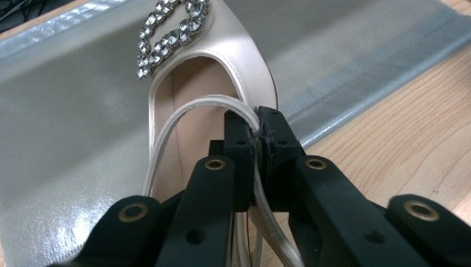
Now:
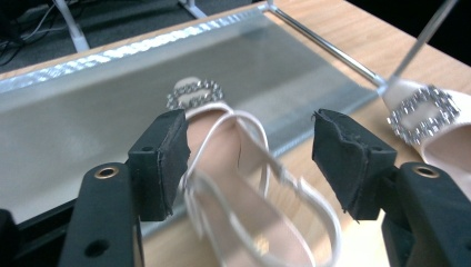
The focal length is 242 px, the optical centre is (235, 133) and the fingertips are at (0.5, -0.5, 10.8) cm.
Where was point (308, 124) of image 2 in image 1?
[377, 79]
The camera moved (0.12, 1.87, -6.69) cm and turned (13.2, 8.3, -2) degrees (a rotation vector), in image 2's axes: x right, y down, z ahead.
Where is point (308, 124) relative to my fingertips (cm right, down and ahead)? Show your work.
In image 1: (377, 79)
Lens distortion: small
Without the rotation = (377, 79) rotated by (-13.2, -8.3, 2) degrees = (332, 141)
Shift in x = 332 - 308 = 24 px
Pixels from centre = 332 - 235 = 97 px
Depth = (focal length * move right - pixels from centre * move ahead) / shift = (242 * 0.12 - 97 * (-6.69)) / 24 = (29.04 - (-648.93)) / 24 = 677.97 / 24 = 28.2 cm
Right of the camera = (x - centre x) * depth / focal length = (308 - 235) * 28.2 / 242 = 8.5 cm
Down from the camera = (y - centre y) * depth / focal length = (124 - 133) * 28.2 / 242 = -1.0 cm
Offset = (right, down, depth) - fingertips = (8.5, -1.0, 28.2) - (0.5, -0.5, 10.8) = (8.0, -0.5, 17.4) cm
Is that point where the fingertips would close? no
